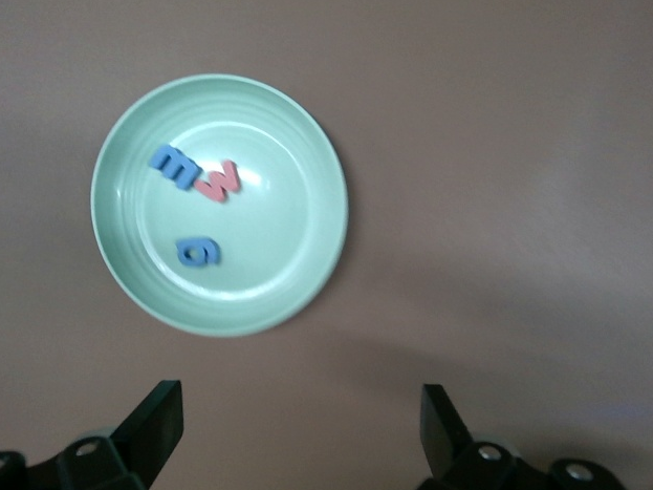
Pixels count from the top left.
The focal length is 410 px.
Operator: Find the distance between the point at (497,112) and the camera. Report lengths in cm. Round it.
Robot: It's about 32 cm away.
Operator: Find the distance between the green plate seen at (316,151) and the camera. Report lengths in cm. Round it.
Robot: It's about 31 cm away.
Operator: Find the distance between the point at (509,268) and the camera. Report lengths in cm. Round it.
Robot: It's about 33 cm away.
